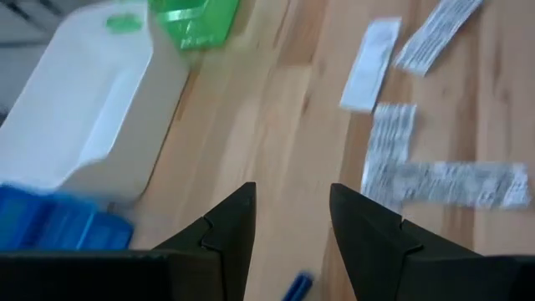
1. How far to the left or right of where the gripper is pointing is the plain white sachet located at (370, 65)?
Options: right by 7.9 centimeters | left by 7.9 centimeters
right by 7.9 centimeters
2. In the direction the gripper is pointing, how far off is the plain white sachet located at (370, 65)?
Options: 5.8 centimeters | 9.5 centimeters | 15.4 centimeters
15.4 centimeters
